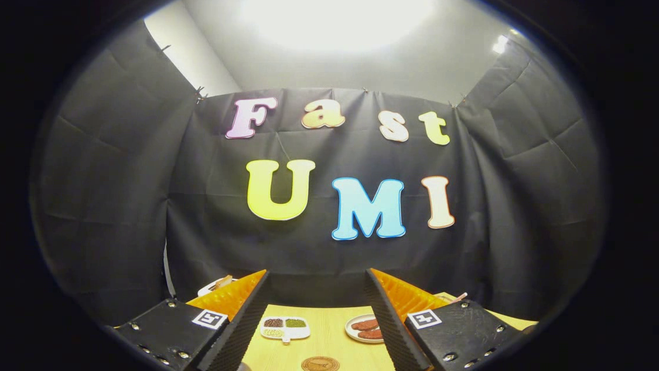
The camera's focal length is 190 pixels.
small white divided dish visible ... Yes
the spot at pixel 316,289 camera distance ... 68.1 centimeters
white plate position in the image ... 355,333
